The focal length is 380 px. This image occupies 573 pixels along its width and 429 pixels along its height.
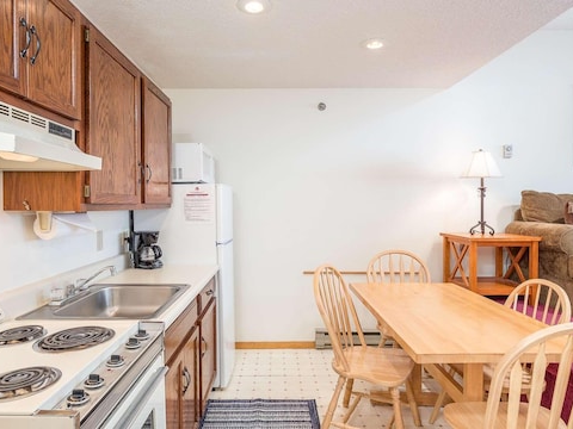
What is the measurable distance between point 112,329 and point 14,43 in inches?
39.0

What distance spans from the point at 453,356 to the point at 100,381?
114cm

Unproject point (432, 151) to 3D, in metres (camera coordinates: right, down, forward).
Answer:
(1.33, -0.57, 3.45)

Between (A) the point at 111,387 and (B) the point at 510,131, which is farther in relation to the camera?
(B) the point at 510,131

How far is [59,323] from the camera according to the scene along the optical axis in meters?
1.47

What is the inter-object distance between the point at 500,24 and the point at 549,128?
1.86m

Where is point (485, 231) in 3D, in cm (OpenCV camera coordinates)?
(182, 16, 346)

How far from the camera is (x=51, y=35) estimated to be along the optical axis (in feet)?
4.55

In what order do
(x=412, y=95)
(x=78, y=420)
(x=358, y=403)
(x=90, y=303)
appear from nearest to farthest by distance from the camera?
(x=78, y=420), (x=90, y=303), (x=358, y=403), (x=412, y=95)

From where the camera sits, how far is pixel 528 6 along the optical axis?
1930 millimetres

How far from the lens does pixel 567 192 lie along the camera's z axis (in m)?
3.50

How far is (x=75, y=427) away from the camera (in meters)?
0.84

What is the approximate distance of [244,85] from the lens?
3287 millimetres

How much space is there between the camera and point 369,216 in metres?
3.46

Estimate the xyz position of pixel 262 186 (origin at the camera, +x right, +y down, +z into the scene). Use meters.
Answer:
(-0.22, -0.25, 3.43)

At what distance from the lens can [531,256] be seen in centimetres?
299

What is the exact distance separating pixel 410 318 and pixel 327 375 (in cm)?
138

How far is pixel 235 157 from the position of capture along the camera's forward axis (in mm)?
3419

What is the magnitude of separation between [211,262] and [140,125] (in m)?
1.06

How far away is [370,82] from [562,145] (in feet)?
6.30

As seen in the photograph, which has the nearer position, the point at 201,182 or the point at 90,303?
the point at 90,303

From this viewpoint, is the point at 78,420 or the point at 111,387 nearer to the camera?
the point at 78,420

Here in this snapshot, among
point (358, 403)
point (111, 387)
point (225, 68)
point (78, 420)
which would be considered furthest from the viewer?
point (225, 68)
